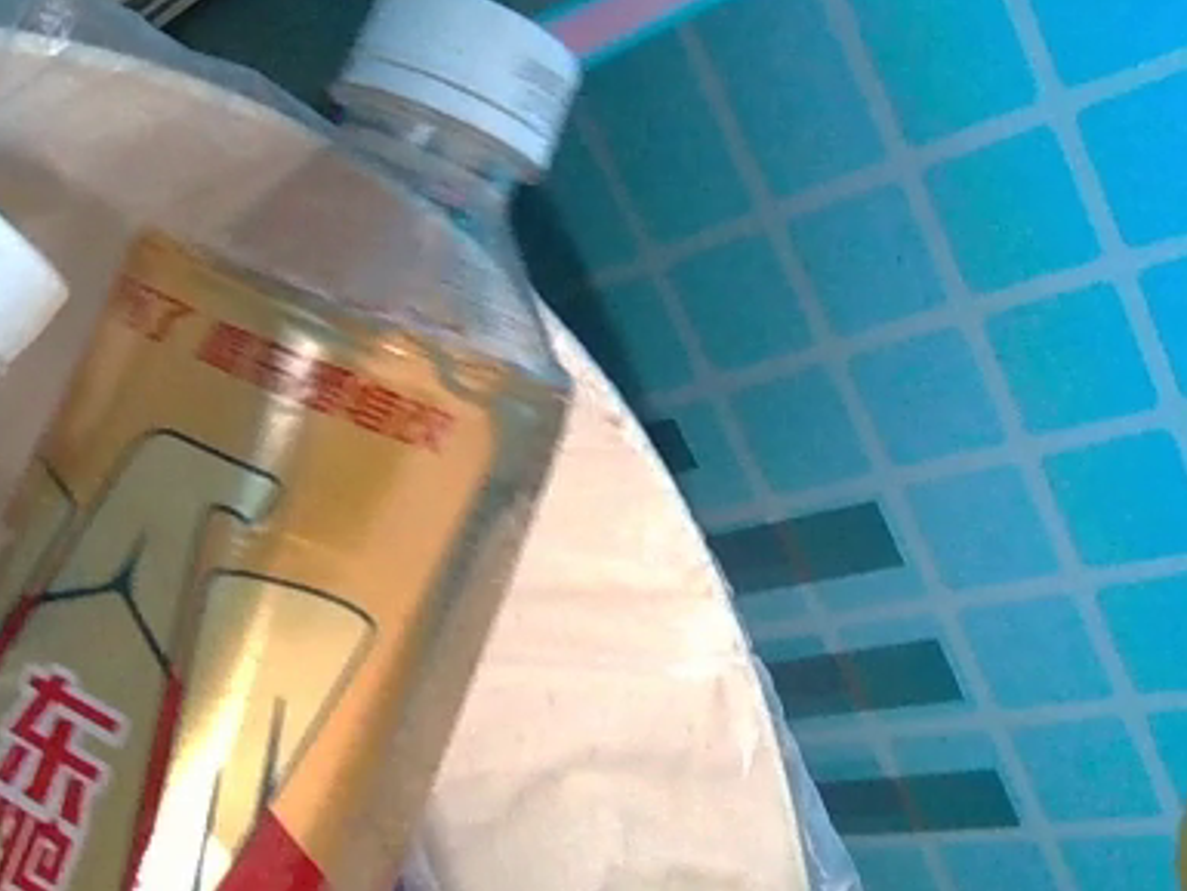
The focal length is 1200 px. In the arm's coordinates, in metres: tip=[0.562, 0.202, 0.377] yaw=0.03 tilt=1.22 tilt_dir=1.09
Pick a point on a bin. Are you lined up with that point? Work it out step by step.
Bin: pixel (658, 707)
Where the gripper would land if it went straight down: (17, 857)
Gap right in the image ≈ 0.125 m
Gap up in the image ≈ 0.038 m
Image right, in the arm's axes = (cos(yaw), sin(yaw)) = (cos(0.03), sin(0.03)) = (1.000, 0.030)
Image up, in the arm's axes = (-sin(yaw), cos(yaw)) = (-0.030, 1.000)
Move = gap right · image right + gap up · image up = 0.125 · (1.000, 0.030) + 0.038 · (-0.030, 1.000) = (0.124, 0.042) m
Target = tip + move = (0.562, 0.202) + (0.124, 0.042) = (0.686, 0.244) m
Length of the move = √(0.124² + 0.042²) = 0.131 m
Lined up (within 0.02 m)? 0.131 ≥ 0.02, so no
